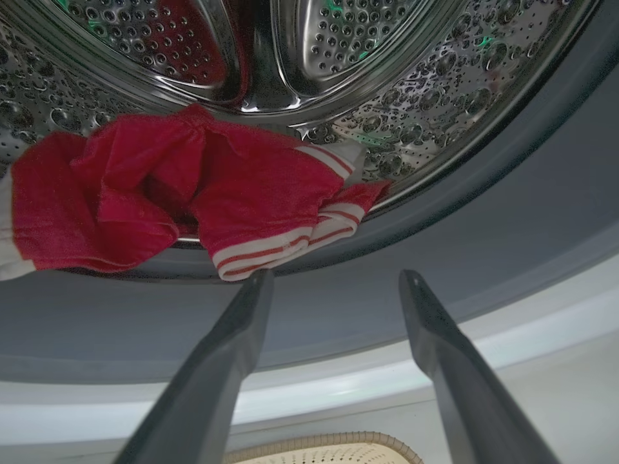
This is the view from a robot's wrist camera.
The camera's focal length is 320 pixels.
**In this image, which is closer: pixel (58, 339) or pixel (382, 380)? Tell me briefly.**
Looks like pixel (58, 339).

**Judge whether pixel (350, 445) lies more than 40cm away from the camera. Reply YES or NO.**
NO

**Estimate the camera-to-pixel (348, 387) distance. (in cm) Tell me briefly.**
It's roughly 19.4cm from the lens.

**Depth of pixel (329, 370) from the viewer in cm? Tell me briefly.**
Looks like 18.8cm.

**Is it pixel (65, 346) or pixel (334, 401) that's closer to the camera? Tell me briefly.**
I'd say pixel (65, 346).

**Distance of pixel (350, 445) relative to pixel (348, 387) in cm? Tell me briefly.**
Close to 11.6cm.

